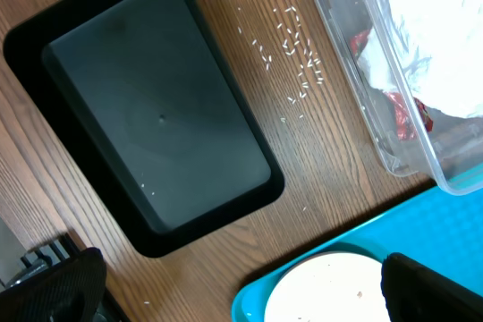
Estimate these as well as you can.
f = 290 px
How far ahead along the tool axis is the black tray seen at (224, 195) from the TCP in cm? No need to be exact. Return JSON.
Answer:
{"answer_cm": 23}
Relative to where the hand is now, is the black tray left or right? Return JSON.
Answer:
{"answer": "left"}
